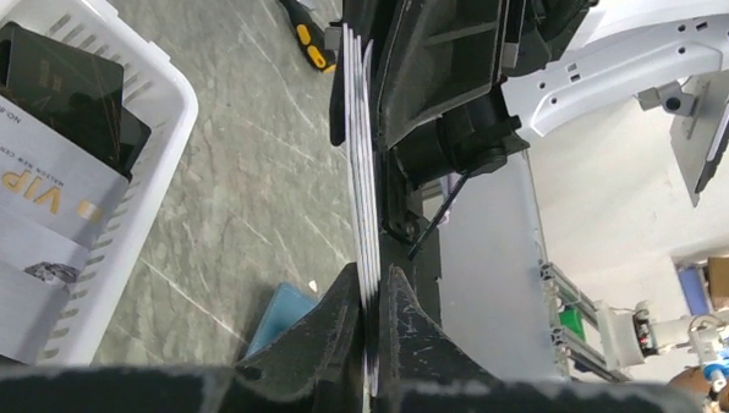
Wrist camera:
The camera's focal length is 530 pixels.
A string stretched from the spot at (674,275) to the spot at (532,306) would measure 181.9 centimeters.
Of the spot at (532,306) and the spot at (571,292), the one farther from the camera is the spot at (571,292).
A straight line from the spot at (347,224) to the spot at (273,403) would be 45.0 centimeters long.
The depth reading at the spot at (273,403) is 4.1 centimeters.
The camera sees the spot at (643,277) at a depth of 234.1 centimeters.
